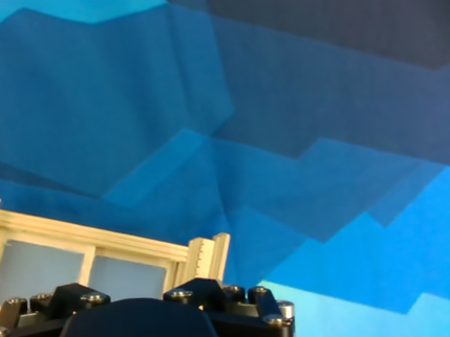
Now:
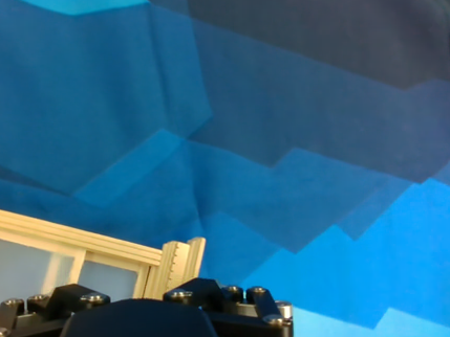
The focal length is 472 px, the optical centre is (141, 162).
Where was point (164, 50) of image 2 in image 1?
[183, 51]
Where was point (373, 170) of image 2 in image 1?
[402, 156]
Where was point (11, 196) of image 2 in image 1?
[43, 201]
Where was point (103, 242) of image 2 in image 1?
[130, 241]
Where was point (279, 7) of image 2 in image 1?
out of view
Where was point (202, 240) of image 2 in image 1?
[227, 235]
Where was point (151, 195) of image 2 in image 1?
[176, 193]
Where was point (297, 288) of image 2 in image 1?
[325, 277]
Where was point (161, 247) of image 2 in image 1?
[187, 244]
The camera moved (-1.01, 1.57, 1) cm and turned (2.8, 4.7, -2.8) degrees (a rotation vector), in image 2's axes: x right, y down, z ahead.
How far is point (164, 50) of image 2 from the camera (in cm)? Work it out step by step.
Same point in image 1: (183, 51)
Lens distortion: small
Corrected for the turn = (183, 51) rotated by (-2.8, -4.7, 2.8) degrees = (149, 77)
Parallax in y = 77 - 50 = 27 px
Pixels from centre = 77 - 162 = -85 px
Depth = (focal length * move down - pixels from centre * move ahead) / parallax = (472 * 1.57 - (-85) * 1) / 27 = (741.04 - (-85)) / 27 = 826.04 / 27 = 30.6 cm
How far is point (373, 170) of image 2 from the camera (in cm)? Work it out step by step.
Same point in image 1: (402, 156)
Lens distortion: small
Corrected for the turn = (402, 156) rotated by (-2.8, -4.7, 2.8) degrees = (353, 190)
Parallax in x = 353 - 373 = -20 px
Pixels from centre = 353 - 141 = 212 px
Depth = (focal length * move right - pixels from centre * move ahead) / parallax = (472 * (-1.01) - 212 * 1) / (-20) = (-476.72 - 212) / (-20) = -688.72 / (-20) = 34.4 cm
